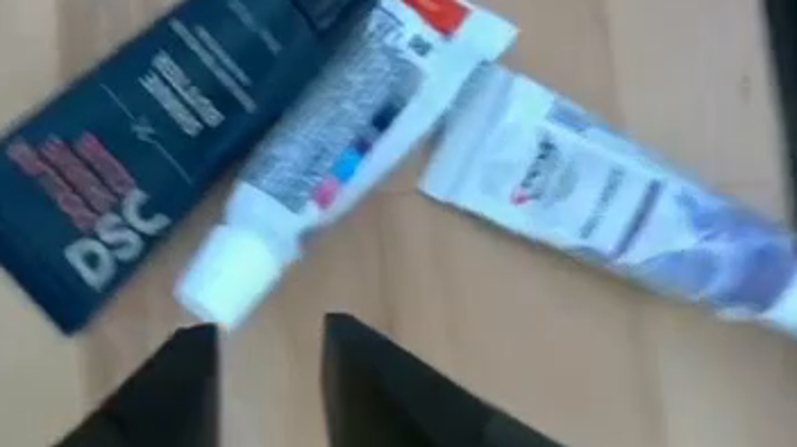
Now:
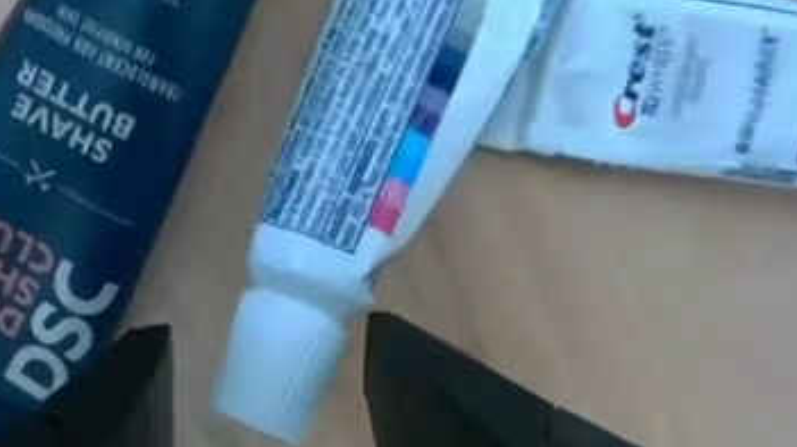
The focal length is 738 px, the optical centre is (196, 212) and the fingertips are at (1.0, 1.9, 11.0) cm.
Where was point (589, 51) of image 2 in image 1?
[509, 149]
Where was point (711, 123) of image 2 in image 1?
[569, 216]
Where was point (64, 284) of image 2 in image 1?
[132, 206]
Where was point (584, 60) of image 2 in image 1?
[505, 154]
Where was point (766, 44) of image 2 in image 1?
[615, 174]
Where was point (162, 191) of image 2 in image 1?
[217, 167]
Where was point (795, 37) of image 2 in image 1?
[634, 175]
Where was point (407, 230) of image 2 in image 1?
[335, 212]
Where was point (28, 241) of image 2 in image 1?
[119, 170]
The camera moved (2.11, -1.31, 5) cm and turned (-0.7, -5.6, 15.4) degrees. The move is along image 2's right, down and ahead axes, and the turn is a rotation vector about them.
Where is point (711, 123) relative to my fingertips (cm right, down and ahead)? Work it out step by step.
In image 1: (569, 216)
Lens distortion: small
With the camera's turn undone = (569, 216) rotated by (0.7, 5.6, -15.4) degrees = (650, 92)
Parallax in x = 650 - 711 = -61 px
Pixels from centre = 650 - 196 = 454 px
Depth = (focal length · move right - pixels from centre · move ahead) / parallax = (738 · 2.11 - 454 · 5) / (-61) = (1557.18 - 2270) / (-61) = -712.82 / (-61) = 11.7 cm
Right of the camera = (x - centre x) · depth / focal length = (711 - 196) · 11.7 / 738 = 8.2 cm
Down from the camera = (y - centre y) · depth / focal length = (123 - 212) · 11.7 / 738 = -1.4 cm
From the fingertips = (right, down, depth) - fingertips = (8.2, -1.4, 11.7) - (1.0, 1.9, 11.0) = (7.2, -3.3, 0.7) cm
Between the fingers? no
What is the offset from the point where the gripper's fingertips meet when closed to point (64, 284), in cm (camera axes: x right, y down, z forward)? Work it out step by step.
In image 1: (132, 206)
Lens distortion: small
With the camera's turn undone = (132, 206) rotated by (0.7, 5.6, -15.4) degrees = (203, 205)
Parallax in x = 203 - 64 = 139 px
Pixels from centre = 203 - 196 = 7 px
Depth = (focal length · move right - pixels from centre · move ahead) / parallax = (738 · 2.11 - 7 · 5) / 139 = (1557.18 - 35) / 139 = 1522.18 / 139 = 11.0 cm
Right of the camera = (x - centre x) · depth / focal length = (64 - 196) · 11.0 / 738 = -2.0 cm
Down from the camera = (y - centre y) · depth / focal length = (284 - 212) · 11.0 / 738 = 1.1 cm
From the fingertips = (right, down, depth) - fingertips = (-2.0, 1.1, 11.0) - (1.0, 1.9, 11.0) = (-3.0, -0.8, 0.0) cm
Between the fingers? maybe
